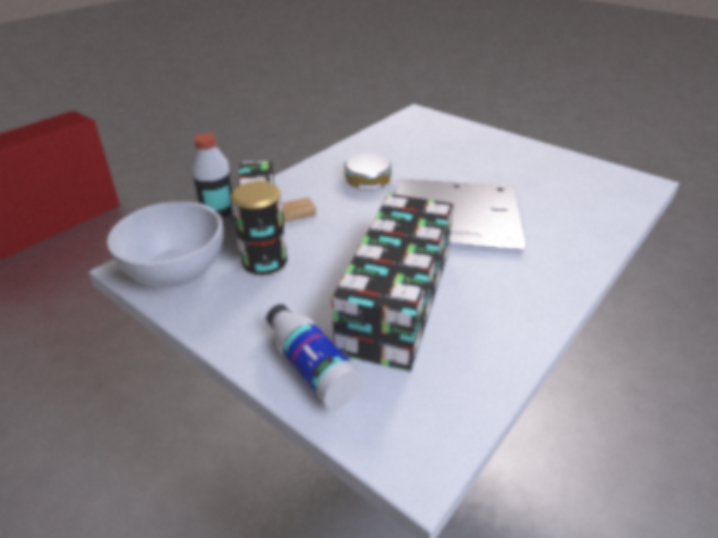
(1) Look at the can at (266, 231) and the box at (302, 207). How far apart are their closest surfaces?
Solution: 74mm
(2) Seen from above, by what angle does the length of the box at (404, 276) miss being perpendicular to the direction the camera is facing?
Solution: 72°
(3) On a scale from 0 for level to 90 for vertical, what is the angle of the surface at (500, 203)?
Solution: 1°
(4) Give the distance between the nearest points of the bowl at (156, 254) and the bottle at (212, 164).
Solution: 33mm
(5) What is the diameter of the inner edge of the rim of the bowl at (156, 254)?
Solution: 141mm
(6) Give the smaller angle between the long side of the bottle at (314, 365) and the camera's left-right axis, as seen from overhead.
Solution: 54°
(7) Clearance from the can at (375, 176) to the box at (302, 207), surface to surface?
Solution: 88mm
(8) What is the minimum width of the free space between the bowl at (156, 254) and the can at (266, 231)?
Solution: 20mm
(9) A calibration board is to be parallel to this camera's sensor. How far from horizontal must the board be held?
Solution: 51°
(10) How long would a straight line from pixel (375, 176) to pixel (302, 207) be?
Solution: 144mm
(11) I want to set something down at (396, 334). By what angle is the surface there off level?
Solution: 90°
